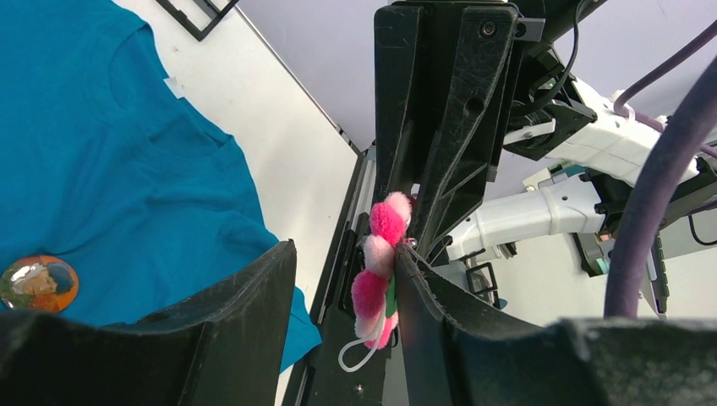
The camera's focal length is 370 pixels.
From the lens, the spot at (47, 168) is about 28.1 cm away.
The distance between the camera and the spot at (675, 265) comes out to 211.3 cm.
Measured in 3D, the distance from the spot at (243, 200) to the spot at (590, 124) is 35.3 cm.
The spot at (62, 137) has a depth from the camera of 29.8 cm.
